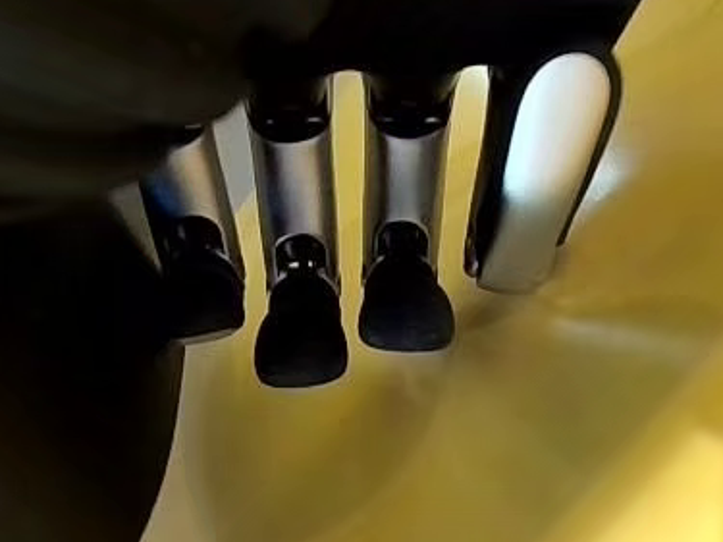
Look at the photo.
Measured from the camera, the spot at pixel 567,108 is 86 mm away.
Measured from the camera, the spot at pixel 321,134 is 101 mm away.
Measured from the camera, the spot at pixel 423,110 is 96 mm away.
Measured from the camera, the spot at pixel 430,519 is 118 mm away.
Measured from the camera, the spot at pixel 149,236 is 98 mm away.
Measured from the camera, the spot at pixel 126,541 is 88 mm away.
